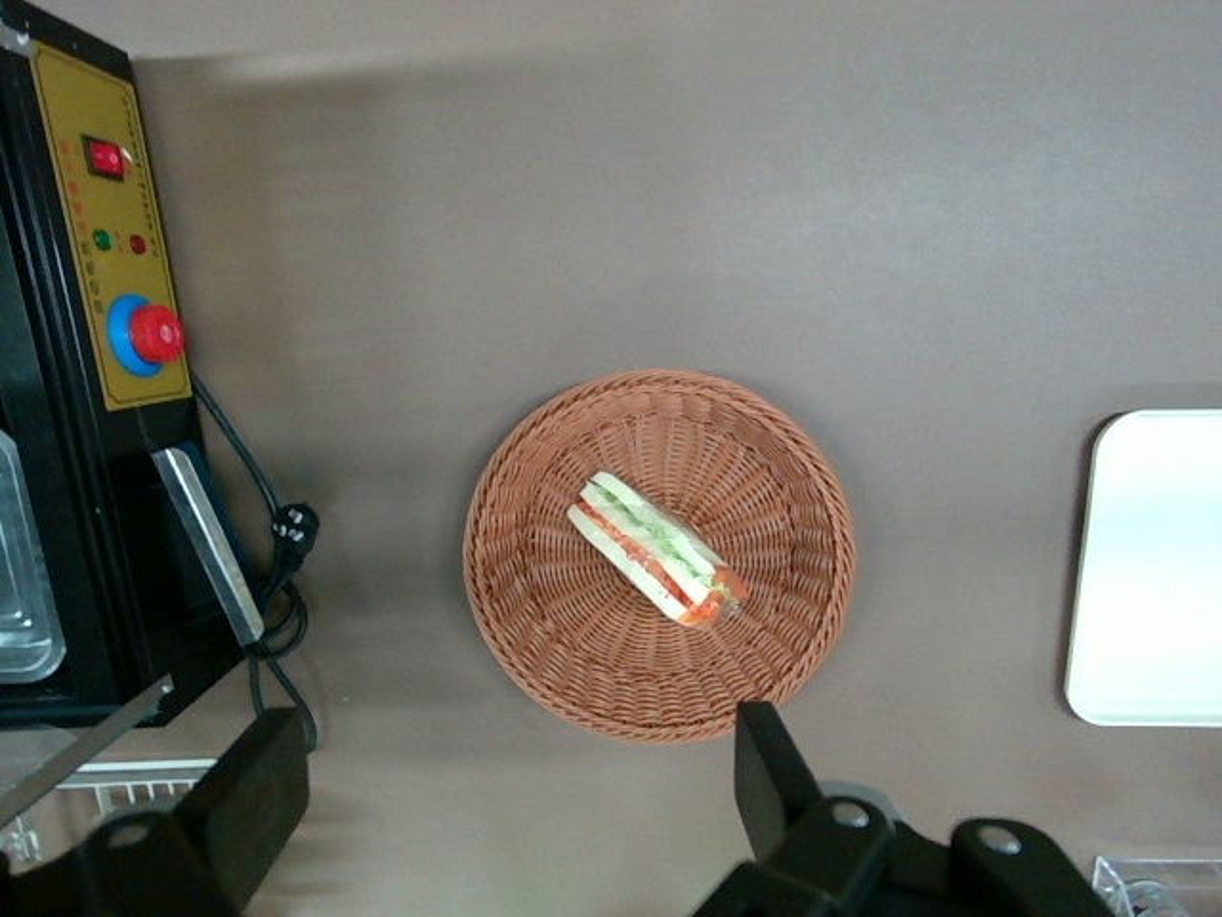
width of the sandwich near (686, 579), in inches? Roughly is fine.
~2 in
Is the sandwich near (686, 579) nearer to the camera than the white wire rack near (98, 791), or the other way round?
the sandwich
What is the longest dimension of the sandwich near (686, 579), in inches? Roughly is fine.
~6 in
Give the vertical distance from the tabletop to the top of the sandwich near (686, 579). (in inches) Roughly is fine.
~5 in
